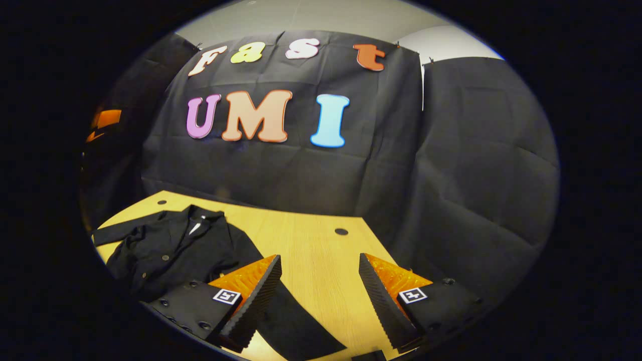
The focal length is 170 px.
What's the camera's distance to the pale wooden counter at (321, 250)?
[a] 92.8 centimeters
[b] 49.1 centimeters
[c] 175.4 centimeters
[b]

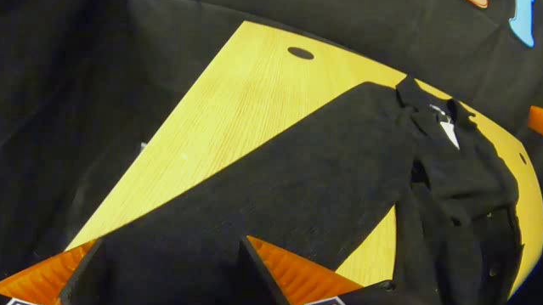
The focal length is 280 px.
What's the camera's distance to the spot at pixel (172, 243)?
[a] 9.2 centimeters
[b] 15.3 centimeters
[b]

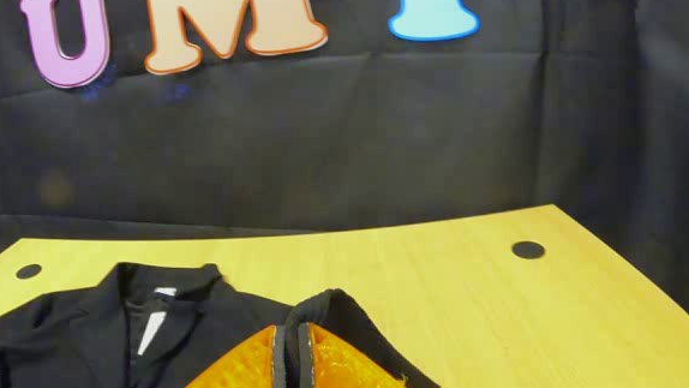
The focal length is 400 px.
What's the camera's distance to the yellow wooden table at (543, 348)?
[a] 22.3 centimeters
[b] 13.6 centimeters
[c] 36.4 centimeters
[c]

